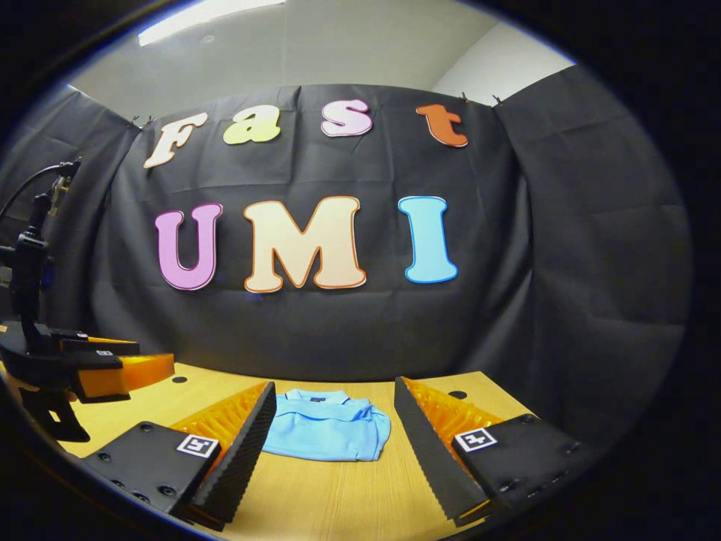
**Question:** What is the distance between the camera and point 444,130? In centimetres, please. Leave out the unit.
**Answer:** 79.2

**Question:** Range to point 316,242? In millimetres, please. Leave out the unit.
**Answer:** 674

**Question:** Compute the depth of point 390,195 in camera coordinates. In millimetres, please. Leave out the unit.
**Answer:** 724

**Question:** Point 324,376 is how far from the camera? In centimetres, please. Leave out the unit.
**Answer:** 66.5

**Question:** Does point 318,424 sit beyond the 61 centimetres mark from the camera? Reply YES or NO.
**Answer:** NO

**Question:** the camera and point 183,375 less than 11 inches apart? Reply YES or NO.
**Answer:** NO

